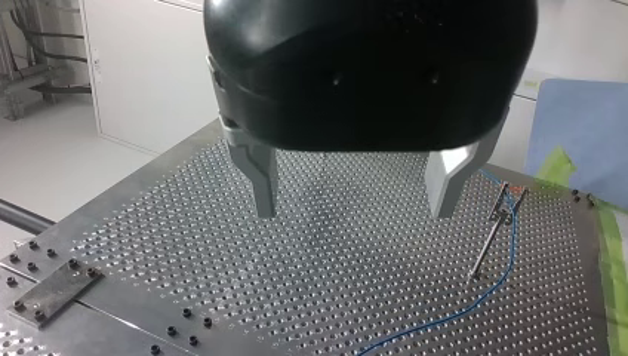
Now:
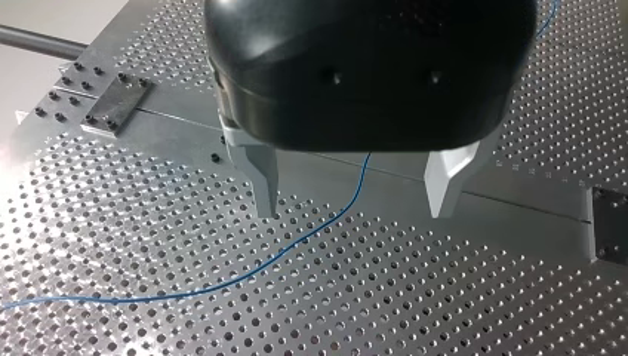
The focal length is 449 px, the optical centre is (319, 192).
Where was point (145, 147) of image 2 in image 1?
[66, 347]
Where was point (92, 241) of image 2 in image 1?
out of view
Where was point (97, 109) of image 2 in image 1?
[31, 294]
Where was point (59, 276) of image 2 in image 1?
out of view
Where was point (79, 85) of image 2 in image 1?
[25, 265]
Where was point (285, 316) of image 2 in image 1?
out of view
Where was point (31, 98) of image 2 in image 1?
[4, 248]
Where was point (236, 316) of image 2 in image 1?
out of view
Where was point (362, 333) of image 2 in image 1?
out of view
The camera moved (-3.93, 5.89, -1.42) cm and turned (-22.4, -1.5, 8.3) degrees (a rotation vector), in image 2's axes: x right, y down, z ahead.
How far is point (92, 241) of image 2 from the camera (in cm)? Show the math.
Match in image 1: out of view, so can't triangulate
Estimated depth ≈ 48.3 cm
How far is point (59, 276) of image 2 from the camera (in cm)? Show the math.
Match in image 1: out of view, so can't triangulate
Estimated depth ≈ 45.9 cm
